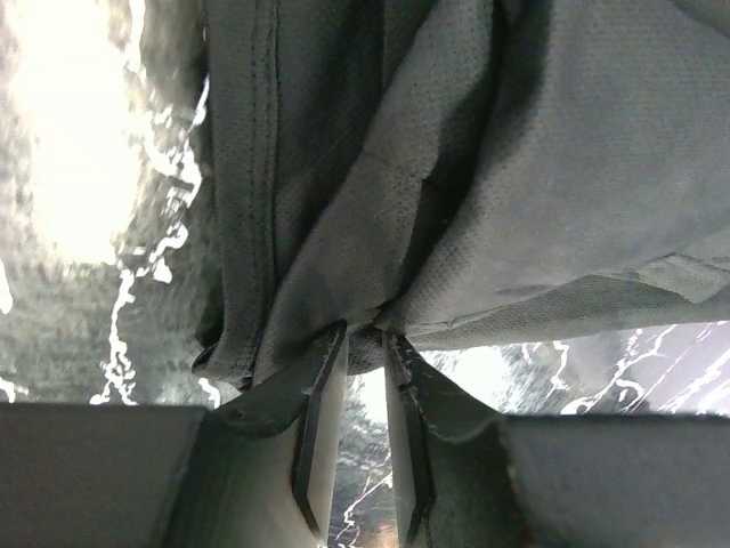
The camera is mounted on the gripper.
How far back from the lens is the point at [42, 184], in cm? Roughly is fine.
10 cm from the camera.
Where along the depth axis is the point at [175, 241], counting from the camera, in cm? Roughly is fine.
12 cm, roughly.
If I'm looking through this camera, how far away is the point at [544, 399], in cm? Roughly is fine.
That's 23 cm.
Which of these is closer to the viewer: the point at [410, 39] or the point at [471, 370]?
Closer: the point at [410, 39]
